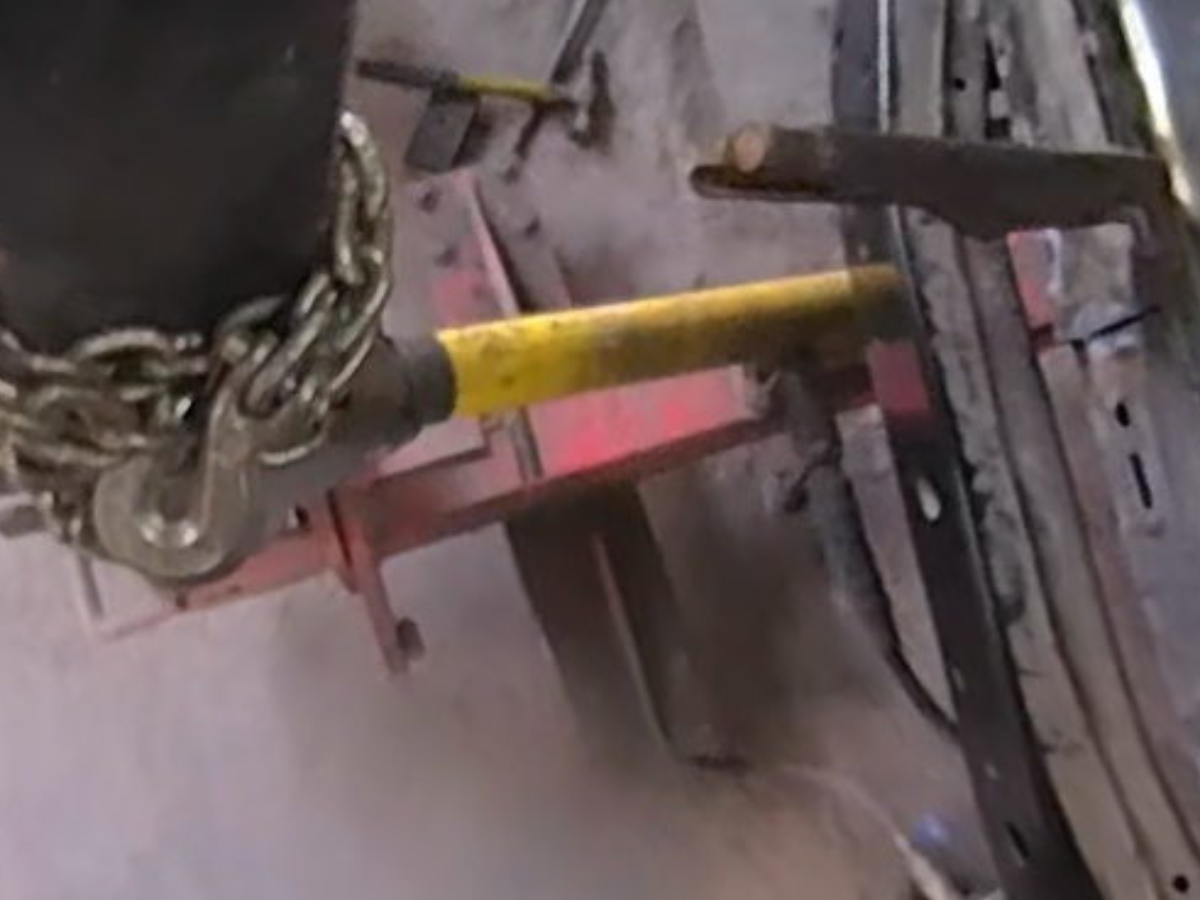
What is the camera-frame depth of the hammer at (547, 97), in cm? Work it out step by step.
Edges: (360, 77), (606, 80)
Actual size across the line of sight ≈ 25.2 cm
Size in pixels = √((606 - 360)² + (80 - 77)²) = 246 px
Focal length ≈ 1450 px
Distance from the camera = focal length × actual size / size in pixels = 1450 × 25.2 / 246 = 148.5 cm
